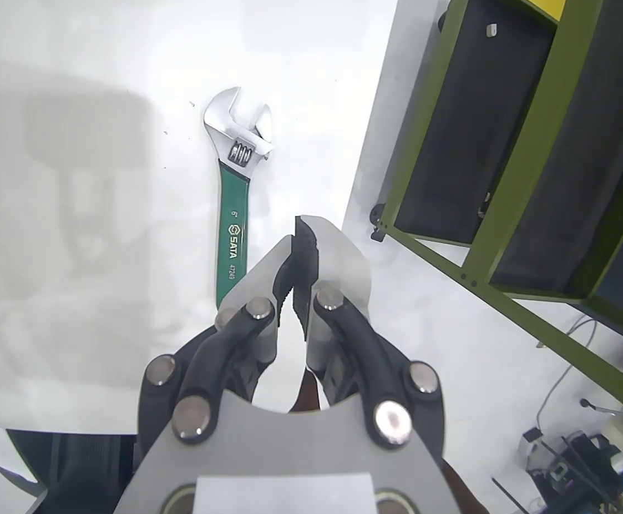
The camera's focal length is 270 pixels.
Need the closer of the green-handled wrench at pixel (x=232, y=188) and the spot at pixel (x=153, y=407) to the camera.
The spot at pixel (x=153, y=407)

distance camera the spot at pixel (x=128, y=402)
9.0 inches

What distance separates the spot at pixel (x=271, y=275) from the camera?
4.0 inches

